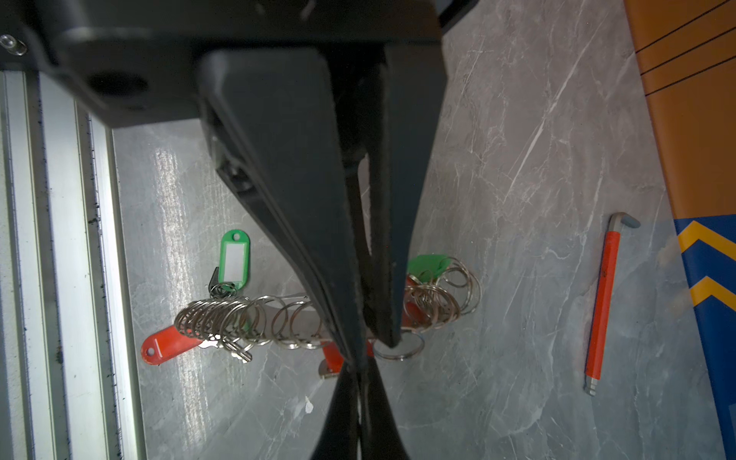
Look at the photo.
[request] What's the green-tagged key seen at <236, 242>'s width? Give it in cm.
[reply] 2.3
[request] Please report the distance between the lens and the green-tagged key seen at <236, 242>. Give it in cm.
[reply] 22.3
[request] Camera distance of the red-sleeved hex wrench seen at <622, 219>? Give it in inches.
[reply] 14.1
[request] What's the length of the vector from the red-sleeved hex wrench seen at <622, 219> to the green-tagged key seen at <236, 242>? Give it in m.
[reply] 0.491
